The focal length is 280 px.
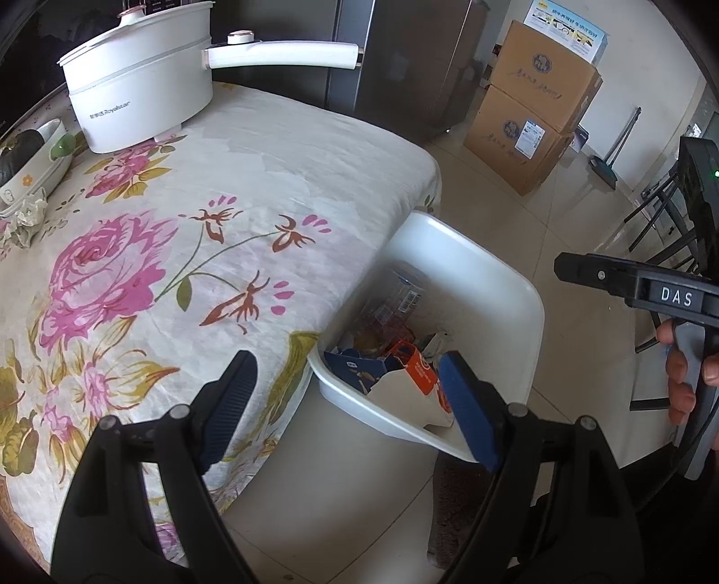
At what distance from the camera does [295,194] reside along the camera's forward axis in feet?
0.766

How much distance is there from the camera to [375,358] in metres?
0.311

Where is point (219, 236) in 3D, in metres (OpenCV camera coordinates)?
(-0.101, -0.037, 0.200)

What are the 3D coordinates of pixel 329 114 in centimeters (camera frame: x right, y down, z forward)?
(-2.5, -22.7, 32.4)

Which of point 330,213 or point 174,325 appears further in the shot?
point 330,213

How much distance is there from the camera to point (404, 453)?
1.331ft

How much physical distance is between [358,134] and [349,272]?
0.664ft

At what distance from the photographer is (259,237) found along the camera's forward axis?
20.4cm

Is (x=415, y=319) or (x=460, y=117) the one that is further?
(x=460, y=117)

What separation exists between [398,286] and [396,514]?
0.397 meters

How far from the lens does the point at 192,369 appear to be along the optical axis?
5.76 inches

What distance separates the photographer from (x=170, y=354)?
0.487 feet

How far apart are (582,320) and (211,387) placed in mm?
939

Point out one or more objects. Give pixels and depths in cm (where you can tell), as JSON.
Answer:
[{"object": "floral tablecloth", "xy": [179, 234], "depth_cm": 19.7}, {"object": "white pot", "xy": [139, 94]}]

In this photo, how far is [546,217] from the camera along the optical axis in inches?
32.44

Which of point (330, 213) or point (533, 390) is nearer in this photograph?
point (330, 213)

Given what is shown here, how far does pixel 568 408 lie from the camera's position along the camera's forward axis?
0.475m
